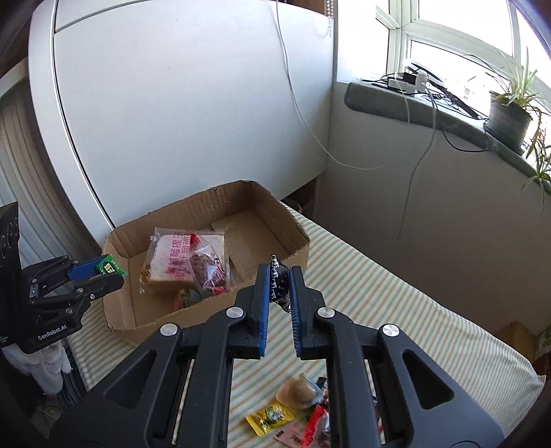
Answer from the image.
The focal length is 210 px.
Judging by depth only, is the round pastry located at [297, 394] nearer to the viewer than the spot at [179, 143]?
yes
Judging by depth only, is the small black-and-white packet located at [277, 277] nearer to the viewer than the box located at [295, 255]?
yes
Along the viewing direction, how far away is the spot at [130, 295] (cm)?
23.3 cm
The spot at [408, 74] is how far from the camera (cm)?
40.6 cm
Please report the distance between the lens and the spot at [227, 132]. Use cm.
36.9 cm
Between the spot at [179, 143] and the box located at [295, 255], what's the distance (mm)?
257 mm
